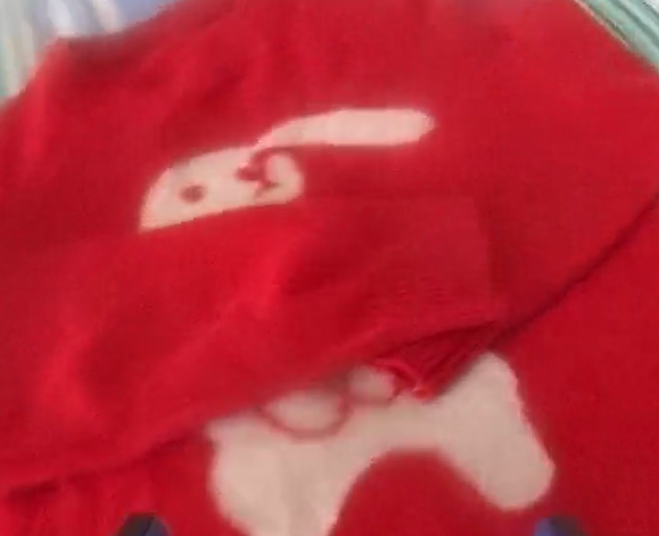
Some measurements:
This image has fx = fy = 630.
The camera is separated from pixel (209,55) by 36.4 cm.
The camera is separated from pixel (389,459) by 22.7 cm.
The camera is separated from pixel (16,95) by 35.7 cm.
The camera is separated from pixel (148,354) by 25.2 cm.
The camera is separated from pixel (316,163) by 30.8 cm.
